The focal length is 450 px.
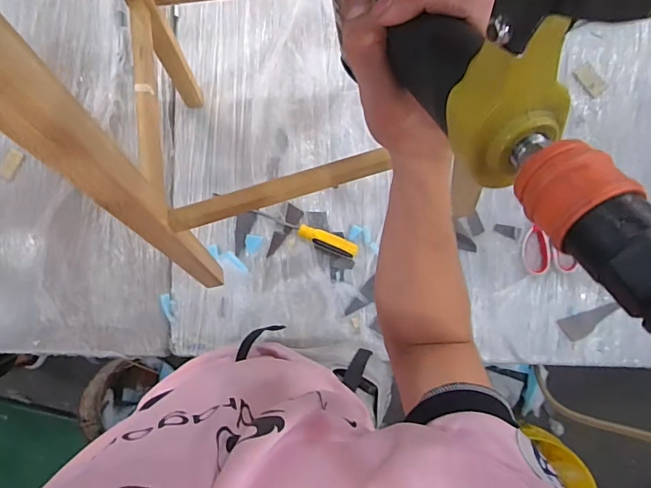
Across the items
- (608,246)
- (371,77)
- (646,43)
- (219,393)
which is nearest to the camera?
(608,246)

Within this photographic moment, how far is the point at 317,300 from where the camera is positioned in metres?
0.840

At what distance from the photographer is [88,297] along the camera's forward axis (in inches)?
33.44

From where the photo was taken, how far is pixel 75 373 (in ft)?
4.934

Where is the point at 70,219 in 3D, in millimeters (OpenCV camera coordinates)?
(-483, -45, 849)

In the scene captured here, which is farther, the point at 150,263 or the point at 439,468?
the point at 150,263

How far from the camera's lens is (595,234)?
126 millimetres

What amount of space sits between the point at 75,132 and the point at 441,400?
0.343m

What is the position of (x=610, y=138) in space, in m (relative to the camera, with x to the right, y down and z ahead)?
(0.518, -0.191, 0.827)

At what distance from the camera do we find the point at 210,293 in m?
0.836

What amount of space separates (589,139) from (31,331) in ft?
3.623

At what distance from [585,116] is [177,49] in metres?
0.729

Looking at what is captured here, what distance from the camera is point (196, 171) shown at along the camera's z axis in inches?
33.49

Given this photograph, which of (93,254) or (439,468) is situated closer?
(439,468)

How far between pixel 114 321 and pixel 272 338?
0.297 metres

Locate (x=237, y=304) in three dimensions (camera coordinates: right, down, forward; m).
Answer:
(-0.165, 0.113, 0.839)

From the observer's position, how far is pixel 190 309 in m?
0.834

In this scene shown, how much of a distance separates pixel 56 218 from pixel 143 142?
0.424 m

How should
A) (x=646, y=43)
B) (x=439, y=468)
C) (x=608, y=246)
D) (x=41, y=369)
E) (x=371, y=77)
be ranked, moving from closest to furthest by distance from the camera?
(x=608, y=246), (x=371, y=77), (x=439, y=468), (x=646, y=43), (x=41, y=369)

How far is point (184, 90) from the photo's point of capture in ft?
2.557

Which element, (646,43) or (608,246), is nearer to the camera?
(608,246)

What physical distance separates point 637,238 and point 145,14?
0.682 meters

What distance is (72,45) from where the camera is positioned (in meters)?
0.866
